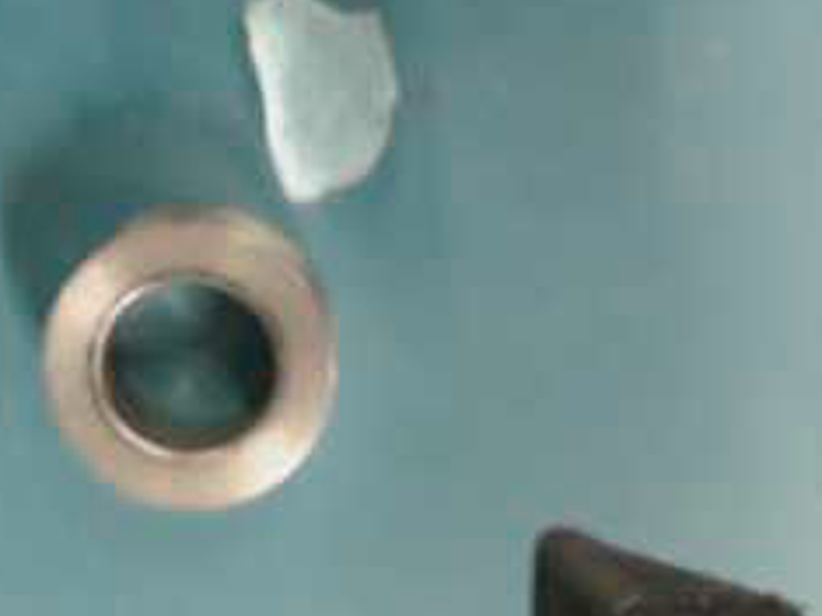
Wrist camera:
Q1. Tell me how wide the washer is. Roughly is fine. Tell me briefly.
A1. About 1 inch, judging by the image.

